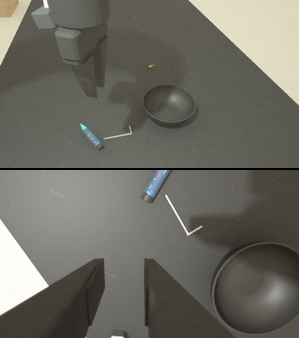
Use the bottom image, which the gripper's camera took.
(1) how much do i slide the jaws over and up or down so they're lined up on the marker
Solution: 3.7 centimetres to the right and 6.1 centimetres up, roughly.
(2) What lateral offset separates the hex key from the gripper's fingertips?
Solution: Looks like 6.9 centimetres to the right.
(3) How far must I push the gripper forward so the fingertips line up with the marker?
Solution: Around 21.3 centimetres to go.
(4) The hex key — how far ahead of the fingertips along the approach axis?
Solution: The hex key is 22.8 centimetres ahead.
